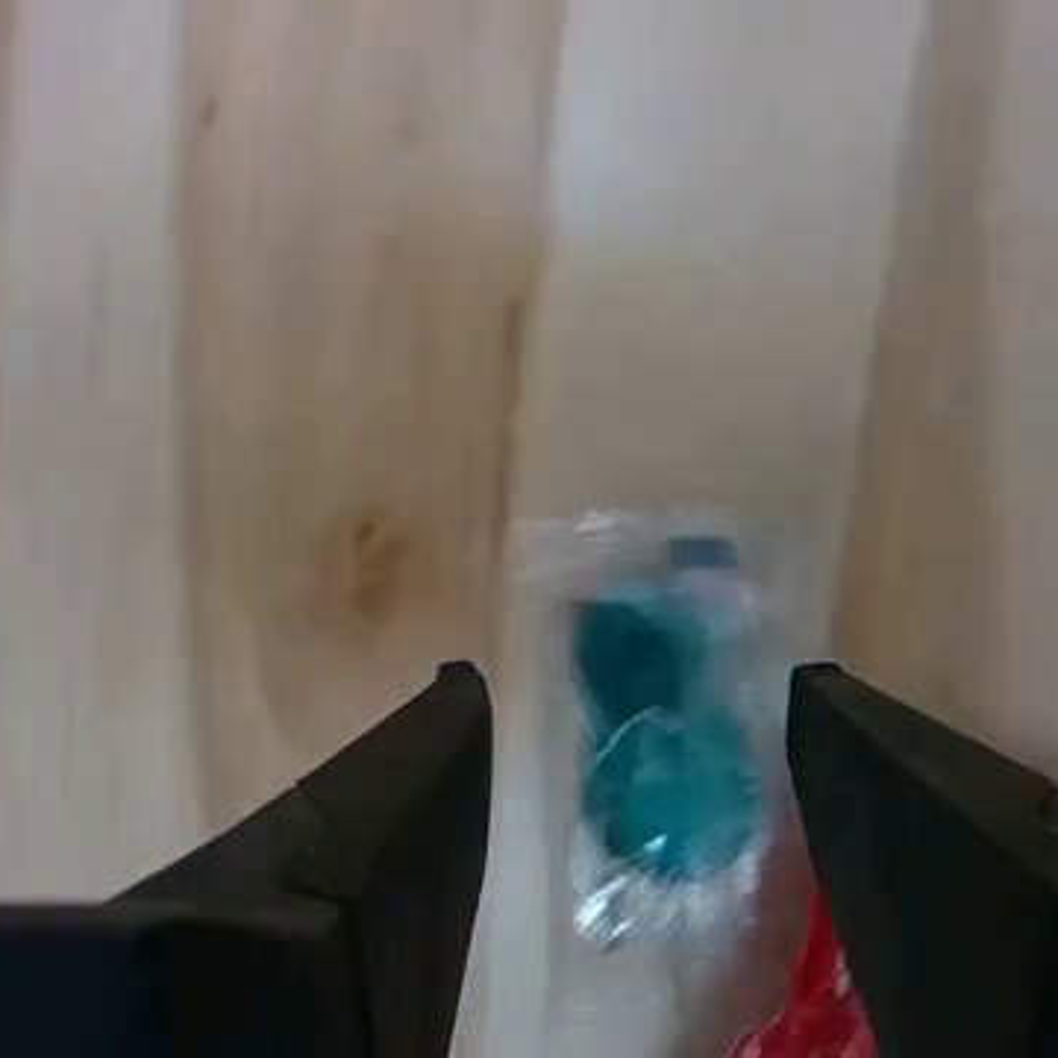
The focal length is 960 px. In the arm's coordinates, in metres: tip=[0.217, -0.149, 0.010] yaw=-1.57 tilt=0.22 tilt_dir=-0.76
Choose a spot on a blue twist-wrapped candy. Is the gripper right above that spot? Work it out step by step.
Blue twist-wrapped candy: at (659, 745)
Where the gripper would land: (612, 654)
Error right in the picture ~ 0.007 m
Error up in the picture ~ -0.013 m
Picture right, in the arm's axes = (cos(yaw), sin(yaw)) = (cos(-1.57), sin(-1.57)) = (0.001, -1.000)
Picture up, in the arm's axes = (-sin(yaw), cos(yaw)) = (1.000, 0.001)
Move = error right * picture right + error up * picture up = 0.007 * (0.001, -1.000) + (-0.013) * (1.000, 0.001) = (-0.013, -0.007) m
New position = tip + move = (0.217, -0.149) + (-0.013, -0.007) = (0.204, -0.156) m
Distance to move = sqrt((-0.013)**2 + (-0.007)**2) = 0.015 m
Lined up (within 0.02 m)? 0.015 < 0.02, so yes
